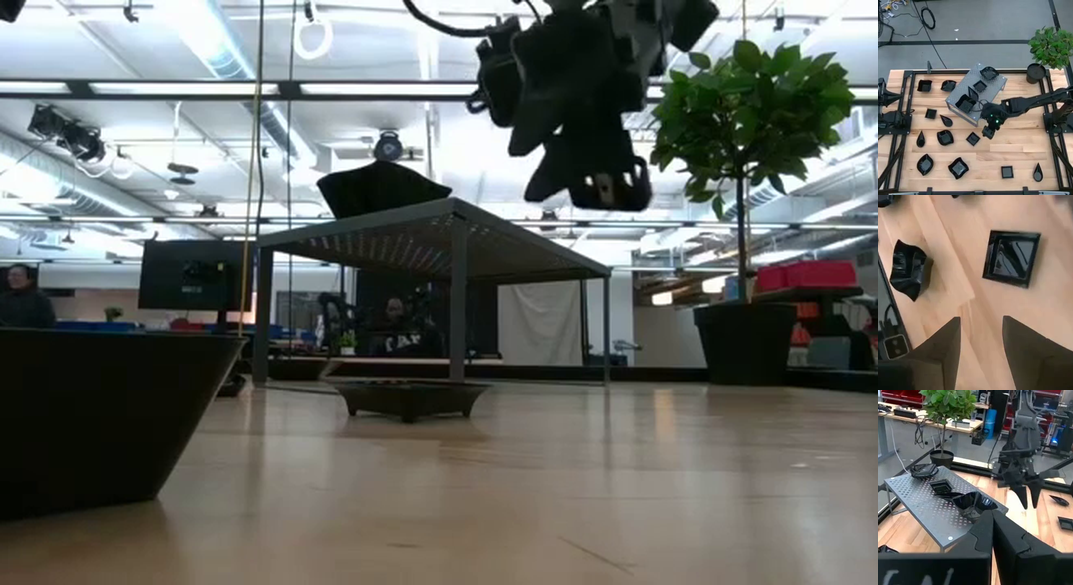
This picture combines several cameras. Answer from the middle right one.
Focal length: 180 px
please estimate depth for the wavy plate @ (909, 269)

It's 30.3 cm away.

If you want to line up with the wavy plate @ (909, 269), is it a left or a right move?

The wavy plate @ (909, 269)? left.

